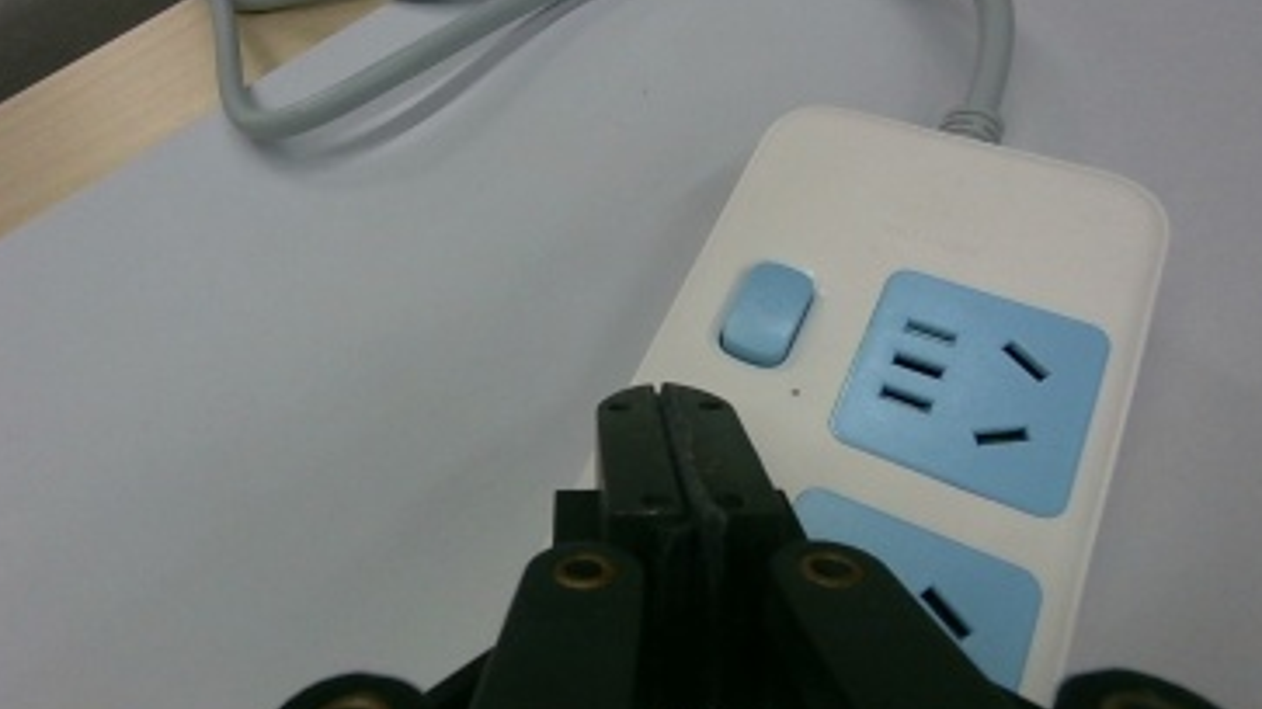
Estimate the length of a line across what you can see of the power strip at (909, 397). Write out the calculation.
Real span ≈ 7.1 cm
Endpoints: (658, 335), (1113, 448)
Apparent span = √((1113 - 658)² + (448 - 335)²) = 469 px
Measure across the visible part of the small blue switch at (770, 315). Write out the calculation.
Real span ≈ 1.2 cm
Endpoints: (735, 299), (798, 328)
Apparent span = √((798 - 735)² + (328 - 299)²) = 69 px
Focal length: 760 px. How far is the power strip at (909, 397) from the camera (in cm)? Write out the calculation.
Depth = focal length × real span / apparent span = 760 × 7.1 / 469 = 11.5 cm
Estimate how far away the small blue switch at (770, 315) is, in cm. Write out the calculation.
Depth = focal length × real span / apparent span = 760 × 1.2 / 69 = 13.2 cm
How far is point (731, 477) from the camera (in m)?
0.082
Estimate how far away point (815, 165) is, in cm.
14.1
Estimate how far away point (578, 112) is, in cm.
19.8
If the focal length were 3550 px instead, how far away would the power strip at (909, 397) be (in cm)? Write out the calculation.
Depth = focal length × real span / apparent span = 3550 × 7.1 / 469 = 53.7 cm
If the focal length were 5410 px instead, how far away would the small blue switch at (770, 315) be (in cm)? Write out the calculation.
Depth = focal length × real span / apparent span = 5410 × 1.2 / 69 = 94.1 cm
